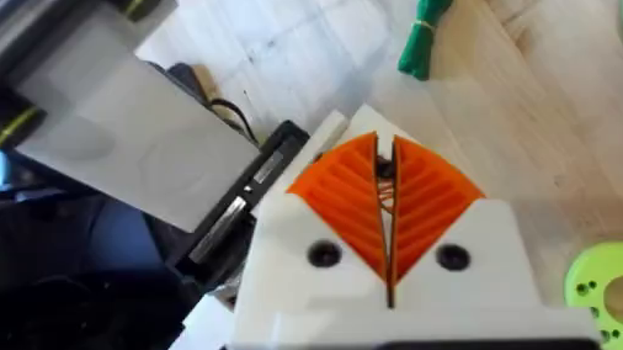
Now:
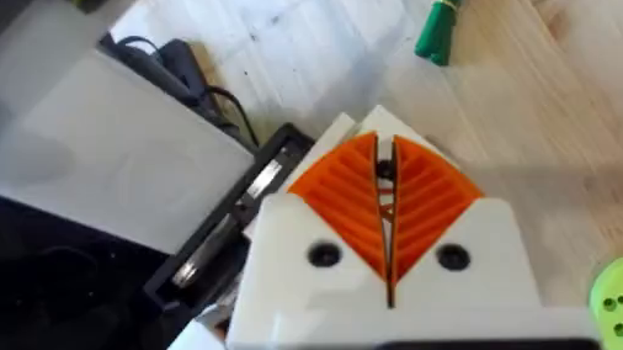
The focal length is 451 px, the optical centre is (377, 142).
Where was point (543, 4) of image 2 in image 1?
[510, 24]
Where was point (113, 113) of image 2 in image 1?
[147, 106]
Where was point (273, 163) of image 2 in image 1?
[276, 153]
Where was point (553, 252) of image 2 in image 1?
[529, 245]
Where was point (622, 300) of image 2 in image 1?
[593, 284]
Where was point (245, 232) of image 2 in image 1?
[252, 213]
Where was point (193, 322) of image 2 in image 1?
[206, 296]
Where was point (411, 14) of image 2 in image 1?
[394, 35]
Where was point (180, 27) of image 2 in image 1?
[184, 52]
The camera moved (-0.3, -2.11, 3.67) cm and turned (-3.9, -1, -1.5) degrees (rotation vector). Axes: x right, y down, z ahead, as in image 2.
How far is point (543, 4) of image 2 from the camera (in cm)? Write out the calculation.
In image 1: (510, 24)
Lens distortion: small
With the camera's turn undone = (510, 24) rotated by (3.9, 1, 1.5) degrees = (525, -6)
Shift in x = 525 - 543 = -18 px
Pixels from centre = 525 - 377 = 148 px
Depth = (focal length * move right - pixels from centre * move ahead) / shift = (451 * (-0.3) - 148 * 3.67) / (-18) = (-135.3 - 543.16) / (-18) = -678.46 / (-18) = 37.7 cm
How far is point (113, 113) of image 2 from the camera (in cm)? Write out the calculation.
In image 1: (147, 106)
Lens distortion: small
With the camera's turn undone = (147, 106) rotated by (3.9, 1, 1.5) degrees = (156, 69)
Shift in y = 69 - 113 = -44 px
Pixels from centre = 69 - 142 = -73 px
Depth = (focal length * move down - pixels from centre * move ahead) / shift = (451 * (-2.11) - (-73) * 3.67) / (-44) = (-951.61 - (-267.91)) / (-44) = -683.7 / (-44) = 15.5 cm
